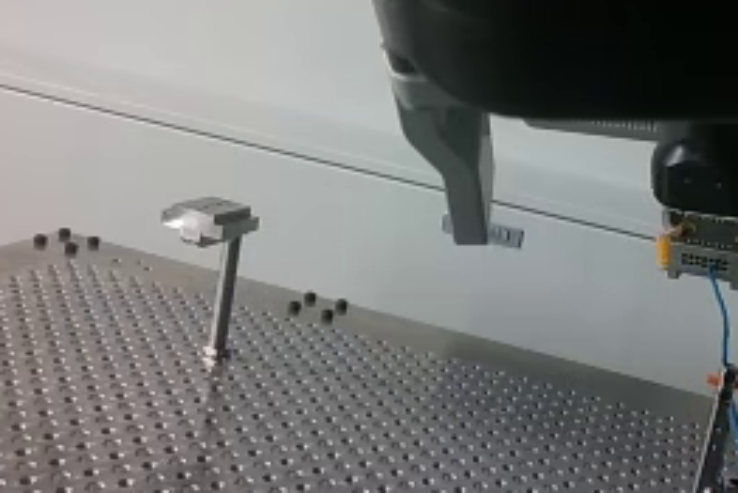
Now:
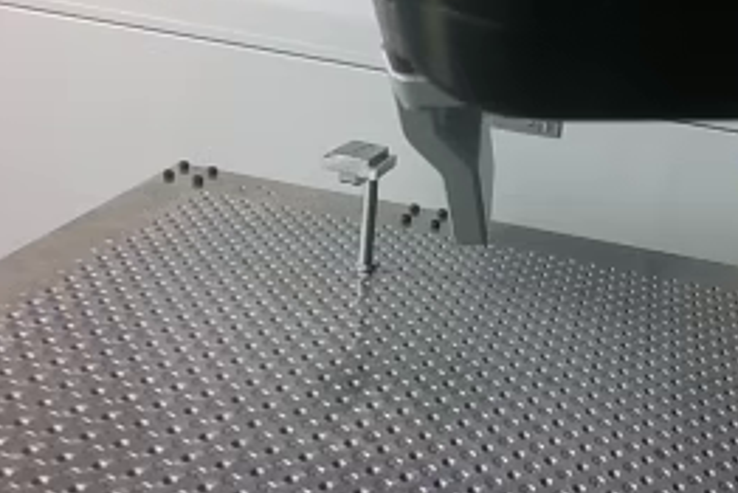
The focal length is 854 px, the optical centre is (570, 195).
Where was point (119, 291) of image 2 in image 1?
out of view
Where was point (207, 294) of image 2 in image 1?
[3, 363]
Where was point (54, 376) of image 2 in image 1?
out of view
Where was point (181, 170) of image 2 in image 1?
[60, 237]
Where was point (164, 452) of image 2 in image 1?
out of view
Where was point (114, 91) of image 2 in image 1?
[58, 172]
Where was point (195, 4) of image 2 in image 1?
[163, 92]
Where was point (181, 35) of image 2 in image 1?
[134, 117]
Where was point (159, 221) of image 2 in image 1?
out of view
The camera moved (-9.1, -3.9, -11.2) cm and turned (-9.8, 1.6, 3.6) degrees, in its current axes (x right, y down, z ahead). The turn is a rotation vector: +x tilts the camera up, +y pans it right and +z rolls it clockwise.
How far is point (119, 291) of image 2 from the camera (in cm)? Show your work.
Same point in image 1: out of view, so can't triangulate
Depth by eye ~ 63.8 cm
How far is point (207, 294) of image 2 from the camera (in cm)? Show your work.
Same point in image 1: (3, 363)
Lens distortion: small
Without the rotation = (3, 363) rotated by (9.8, -1.6, -3.6) degrees = (-12, 252)
Parallax in x = -12 - 207 = -219 px
Pixels from centre = -12 - 570 = -582 px
Depth = (focal length * move right - pixels from centre * move ahead) / parallax = (854 * (-9.1) - (-582) * (-11.2)) / (-219) = (-7771.4 - 6518.4) / (-219) = -14289.8 / (-219) = 65.3 cm
